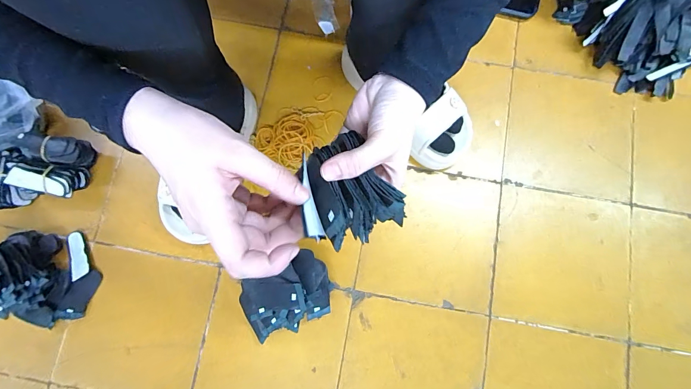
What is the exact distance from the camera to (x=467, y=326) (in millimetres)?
494

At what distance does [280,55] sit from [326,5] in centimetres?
13.4

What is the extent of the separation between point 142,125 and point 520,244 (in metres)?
0.501

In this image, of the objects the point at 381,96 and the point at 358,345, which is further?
the point at 358,345

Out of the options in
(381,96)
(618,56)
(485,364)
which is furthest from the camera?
(618,56)

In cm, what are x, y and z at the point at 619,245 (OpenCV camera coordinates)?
(40.8, 7.6, 51.3)

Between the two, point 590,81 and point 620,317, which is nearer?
point 620,317

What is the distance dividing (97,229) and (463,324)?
1.844 feet

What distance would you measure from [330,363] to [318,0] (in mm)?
508

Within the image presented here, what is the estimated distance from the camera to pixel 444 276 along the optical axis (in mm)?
509

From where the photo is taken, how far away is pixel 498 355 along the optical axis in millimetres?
483

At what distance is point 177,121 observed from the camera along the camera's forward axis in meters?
0.222

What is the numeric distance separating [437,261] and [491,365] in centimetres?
15.8

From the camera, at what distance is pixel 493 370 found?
1.574 ft

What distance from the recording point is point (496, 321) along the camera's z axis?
1.621 ft

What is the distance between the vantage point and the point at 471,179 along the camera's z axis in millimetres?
538

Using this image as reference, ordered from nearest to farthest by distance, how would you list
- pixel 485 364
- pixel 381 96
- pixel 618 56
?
pixel 381 96
pixel 485 364
pixel 618 56

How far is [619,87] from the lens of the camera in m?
0.563

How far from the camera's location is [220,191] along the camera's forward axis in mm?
212

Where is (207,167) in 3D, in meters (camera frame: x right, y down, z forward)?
(-0.086, -0.017, 0.214)

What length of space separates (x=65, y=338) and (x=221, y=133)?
19.16 inches

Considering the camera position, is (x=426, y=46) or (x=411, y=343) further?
(x=411, y=343)

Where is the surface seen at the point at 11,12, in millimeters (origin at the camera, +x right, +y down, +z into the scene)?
(-219, -119, 225)
